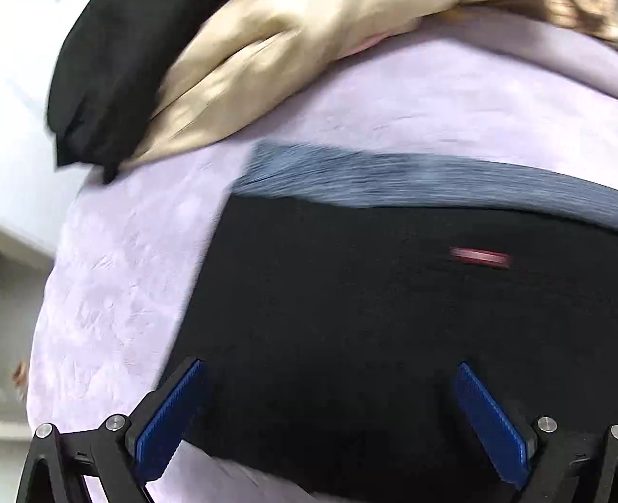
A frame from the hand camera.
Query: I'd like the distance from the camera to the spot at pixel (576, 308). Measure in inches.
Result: It's roughly 4.3 in from the lens.
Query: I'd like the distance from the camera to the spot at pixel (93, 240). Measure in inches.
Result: It's roughly 8.7 in from the lens.
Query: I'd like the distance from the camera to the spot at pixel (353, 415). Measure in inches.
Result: It's roughly 4.8 in from the lens.
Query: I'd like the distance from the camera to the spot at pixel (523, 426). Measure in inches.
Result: It's roughly 2.2 in from the lens.
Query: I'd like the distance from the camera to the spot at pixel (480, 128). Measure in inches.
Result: It's roughly 6.7 in from the lens.
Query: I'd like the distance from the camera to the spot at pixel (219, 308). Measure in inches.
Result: It's roughly 6.3 in from the lens.
